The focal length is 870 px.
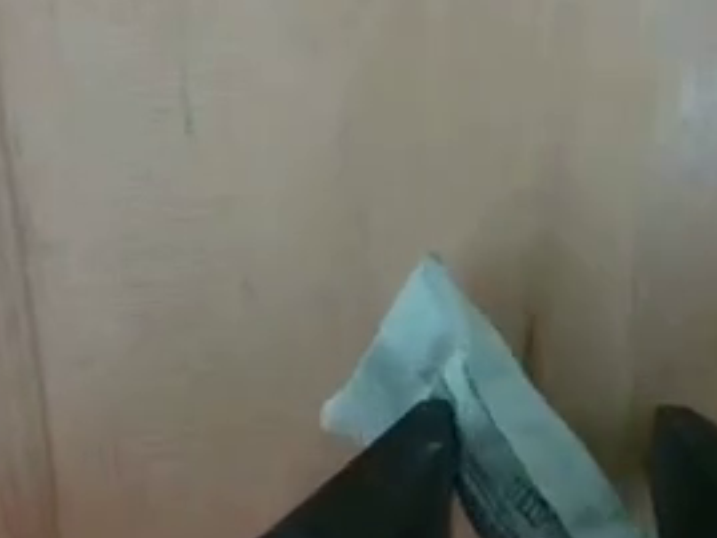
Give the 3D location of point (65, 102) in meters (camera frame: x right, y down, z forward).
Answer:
(-0.034, -0.019, 0.107)

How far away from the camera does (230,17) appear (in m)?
0.101

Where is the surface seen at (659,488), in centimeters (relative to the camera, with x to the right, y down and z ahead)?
(3.5, 2.5, 9.5)

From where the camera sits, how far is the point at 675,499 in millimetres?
90

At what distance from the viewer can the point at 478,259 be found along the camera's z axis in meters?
0.100

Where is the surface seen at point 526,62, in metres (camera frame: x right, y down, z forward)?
(0.019, -0.023, 0.095)

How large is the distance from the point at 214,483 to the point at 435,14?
2.51 inches

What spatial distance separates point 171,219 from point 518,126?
4.3 cm

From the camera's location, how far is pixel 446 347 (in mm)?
96

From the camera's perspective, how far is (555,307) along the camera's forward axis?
0.099 m

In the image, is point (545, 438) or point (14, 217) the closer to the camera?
point (545, 438)

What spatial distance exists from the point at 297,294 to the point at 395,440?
0.075ft

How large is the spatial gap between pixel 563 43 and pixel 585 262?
0.025 meters

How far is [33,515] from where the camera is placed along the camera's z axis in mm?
119

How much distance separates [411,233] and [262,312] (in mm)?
21

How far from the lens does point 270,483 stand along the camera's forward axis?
0.111m

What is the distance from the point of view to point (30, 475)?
0.117m

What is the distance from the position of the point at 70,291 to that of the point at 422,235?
0.145 ft

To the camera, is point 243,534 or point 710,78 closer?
point 710,78

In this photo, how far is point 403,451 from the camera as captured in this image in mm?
89
